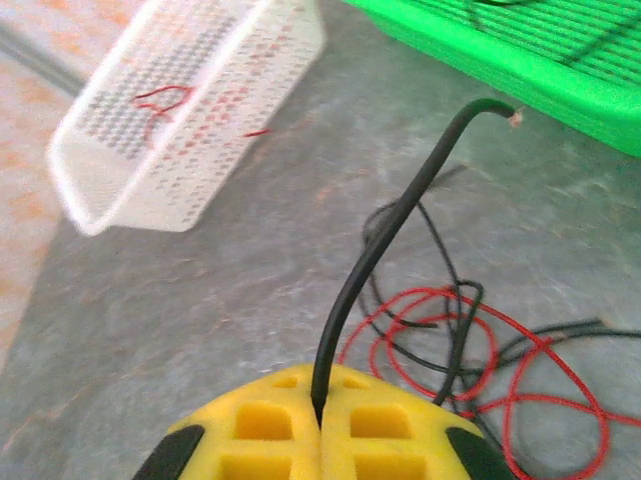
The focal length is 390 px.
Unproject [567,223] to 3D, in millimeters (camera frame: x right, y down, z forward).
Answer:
(152, -8, 243)

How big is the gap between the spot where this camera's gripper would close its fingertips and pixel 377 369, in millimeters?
194

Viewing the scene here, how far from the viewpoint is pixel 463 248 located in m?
0.273

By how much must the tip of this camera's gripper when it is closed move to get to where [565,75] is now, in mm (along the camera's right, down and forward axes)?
(108, -108, 81)

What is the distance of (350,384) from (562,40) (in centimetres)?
31.5

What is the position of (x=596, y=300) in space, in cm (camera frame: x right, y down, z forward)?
(15.4, 3.6, 22.0)

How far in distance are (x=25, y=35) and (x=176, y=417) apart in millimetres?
727

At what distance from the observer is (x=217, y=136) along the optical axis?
393 mm

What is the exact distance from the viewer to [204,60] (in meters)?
0.550

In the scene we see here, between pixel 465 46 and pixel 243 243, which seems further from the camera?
pixel 243 243

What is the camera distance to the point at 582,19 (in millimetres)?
280

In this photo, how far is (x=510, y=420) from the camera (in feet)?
0.726

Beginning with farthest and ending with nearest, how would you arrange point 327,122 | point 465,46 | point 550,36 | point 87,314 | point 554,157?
point 87,314, point 327,122, point 550,36, point 554,157, point 465,46

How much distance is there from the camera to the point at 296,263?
0.348 metres

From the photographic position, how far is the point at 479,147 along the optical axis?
0.964 ft

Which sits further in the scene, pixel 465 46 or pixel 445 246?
pixel 445 246

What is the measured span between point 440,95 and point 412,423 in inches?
12.39

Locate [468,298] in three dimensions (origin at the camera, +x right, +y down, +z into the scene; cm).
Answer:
(9.4, 4.1, 25.7)

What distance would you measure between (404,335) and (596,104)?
176 mm

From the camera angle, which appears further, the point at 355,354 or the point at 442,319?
the point at 355,354

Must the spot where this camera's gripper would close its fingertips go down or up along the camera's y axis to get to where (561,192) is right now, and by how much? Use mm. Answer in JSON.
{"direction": "up", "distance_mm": 64}

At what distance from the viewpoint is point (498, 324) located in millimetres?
243

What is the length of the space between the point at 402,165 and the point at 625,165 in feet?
0.491

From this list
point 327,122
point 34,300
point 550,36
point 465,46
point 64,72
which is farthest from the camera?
point 64,72

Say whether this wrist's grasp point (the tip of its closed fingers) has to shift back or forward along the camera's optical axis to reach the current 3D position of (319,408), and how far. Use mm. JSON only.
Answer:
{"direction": "back", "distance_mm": 21}

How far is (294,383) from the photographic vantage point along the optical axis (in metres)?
0.081

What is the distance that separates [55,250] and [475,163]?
65.1 cm
